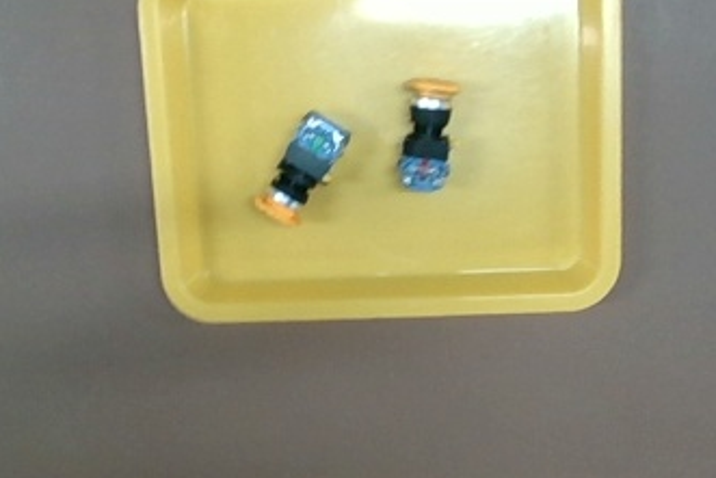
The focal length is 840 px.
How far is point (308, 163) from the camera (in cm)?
59.0
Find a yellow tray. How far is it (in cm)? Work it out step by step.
Location: (258, 37)
Edge pixels: (150, 137), (619, 120)
Apparent size = sqrt((619 - 150)^2 + (137 - 120)^2) = 469 px
True size ≈ 33.1 cm
Depth = focal length * true size / apparent size = 840 * 33.1 / 469 = 59.3 cm
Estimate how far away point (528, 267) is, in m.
0.629
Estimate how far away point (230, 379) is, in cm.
65.3
